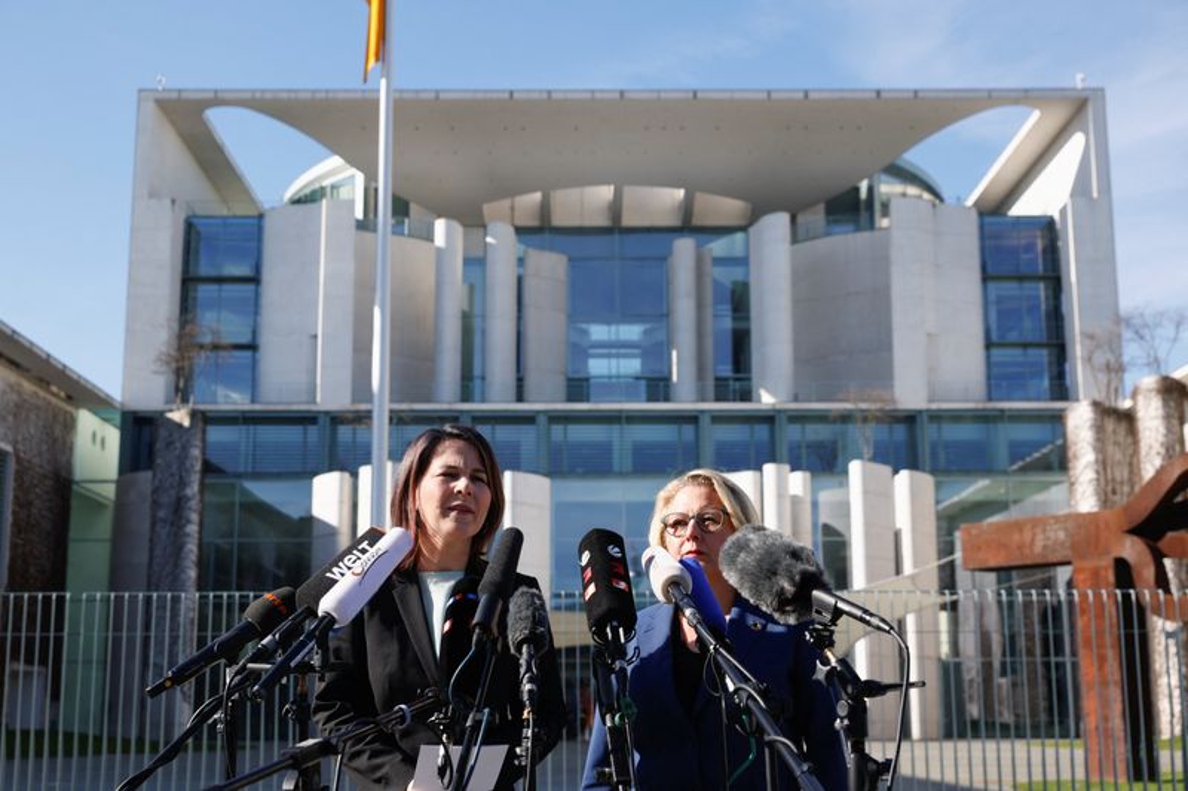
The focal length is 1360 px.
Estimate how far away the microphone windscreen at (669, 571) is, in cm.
344.9
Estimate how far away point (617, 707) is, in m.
2.97
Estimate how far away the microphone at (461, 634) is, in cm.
342.0
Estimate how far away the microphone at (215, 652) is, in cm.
318.9
